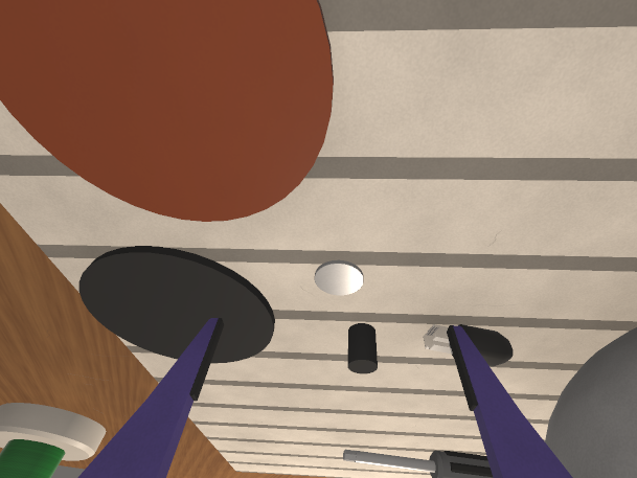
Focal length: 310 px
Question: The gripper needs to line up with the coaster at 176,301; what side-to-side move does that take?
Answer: Close to 7.6 cm to the left.

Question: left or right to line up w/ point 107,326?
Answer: Left.

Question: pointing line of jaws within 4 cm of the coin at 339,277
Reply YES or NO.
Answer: YES

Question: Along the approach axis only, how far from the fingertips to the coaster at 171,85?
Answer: About 0.8 cm, forward only.

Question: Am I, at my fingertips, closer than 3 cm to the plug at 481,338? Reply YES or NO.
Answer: NO

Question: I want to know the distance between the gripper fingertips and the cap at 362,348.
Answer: 2.4 cm, roughly.

